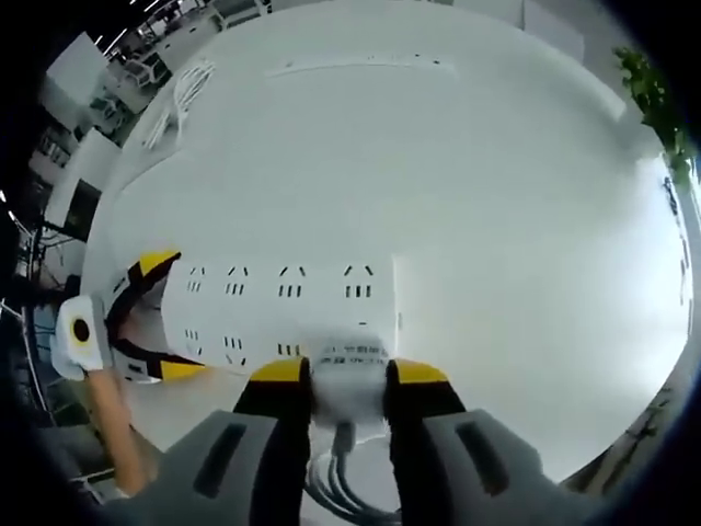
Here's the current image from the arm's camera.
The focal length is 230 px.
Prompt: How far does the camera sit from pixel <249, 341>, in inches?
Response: It's roughly 5.9 inches from the lens.

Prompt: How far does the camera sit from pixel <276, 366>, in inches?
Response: It's roughly 3.8 inches from the lens.

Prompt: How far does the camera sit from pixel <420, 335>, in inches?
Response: It's roughly 6.4 inches from the lens.

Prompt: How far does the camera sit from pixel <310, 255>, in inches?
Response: It's roughly 7.3 inches from the lens.

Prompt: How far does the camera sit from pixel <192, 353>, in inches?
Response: It's roughly 6.1 inches from the lens.

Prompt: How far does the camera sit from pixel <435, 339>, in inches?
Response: It's roughly 6.3 inches from the lens.

